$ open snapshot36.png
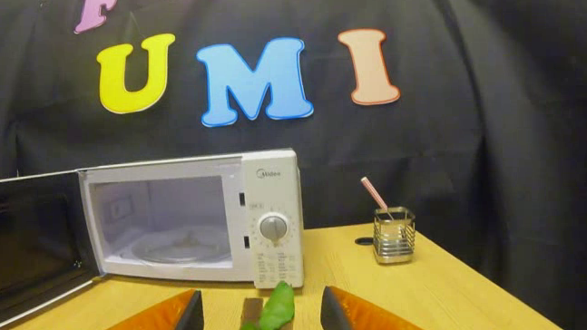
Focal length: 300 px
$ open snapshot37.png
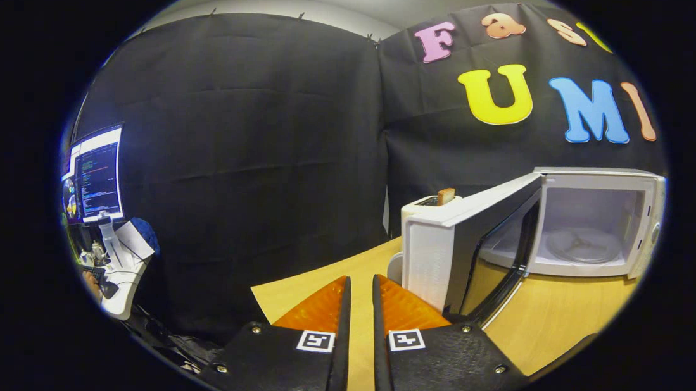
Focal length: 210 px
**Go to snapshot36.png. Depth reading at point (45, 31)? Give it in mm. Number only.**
810

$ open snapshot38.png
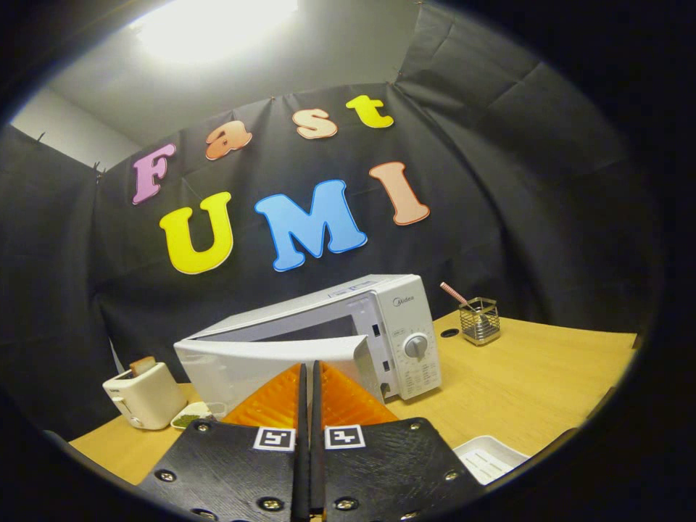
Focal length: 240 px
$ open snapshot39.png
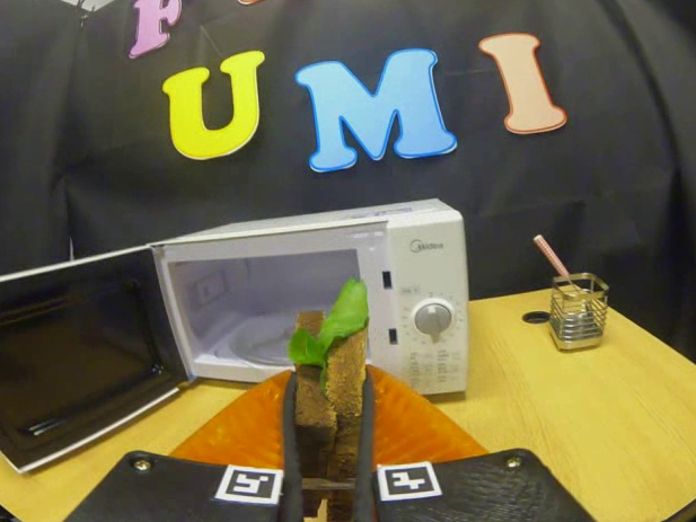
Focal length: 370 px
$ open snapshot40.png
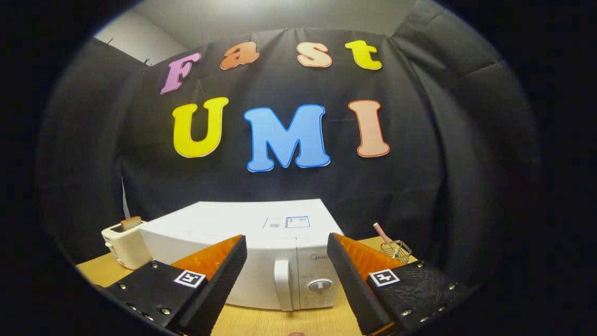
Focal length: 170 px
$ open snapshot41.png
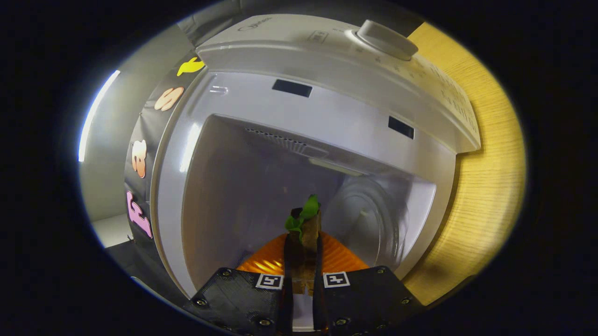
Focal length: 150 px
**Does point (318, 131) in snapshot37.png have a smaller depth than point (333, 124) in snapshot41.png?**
no

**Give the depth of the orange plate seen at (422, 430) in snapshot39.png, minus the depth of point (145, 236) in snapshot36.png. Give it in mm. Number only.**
-485

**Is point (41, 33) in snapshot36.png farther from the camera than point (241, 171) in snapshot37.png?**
yes

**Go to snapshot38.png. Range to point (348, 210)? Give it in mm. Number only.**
770

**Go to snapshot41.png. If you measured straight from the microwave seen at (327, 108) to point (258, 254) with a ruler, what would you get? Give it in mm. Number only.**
124

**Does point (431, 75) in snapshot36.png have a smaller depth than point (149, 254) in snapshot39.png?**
no

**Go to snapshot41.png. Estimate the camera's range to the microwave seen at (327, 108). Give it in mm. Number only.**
84

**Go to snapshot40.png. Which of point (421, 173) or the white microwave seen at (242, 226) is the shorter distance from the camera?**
white microwave seen at (242, 226)

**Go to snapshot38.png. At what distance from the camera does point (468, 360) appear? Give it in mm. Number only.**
420

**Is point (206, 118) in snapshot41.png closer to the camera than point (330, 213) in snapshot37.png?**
yes

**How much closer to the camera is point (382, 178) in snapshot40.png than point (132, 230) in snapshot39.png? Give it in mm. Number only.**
265

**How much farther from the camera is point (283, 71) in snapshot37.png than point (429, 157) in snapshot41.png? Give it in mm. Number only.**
604

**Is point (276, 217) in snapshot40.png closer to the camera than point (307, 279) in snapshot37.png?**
yes

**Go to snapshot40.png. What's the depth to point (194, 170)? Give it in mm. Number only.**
633

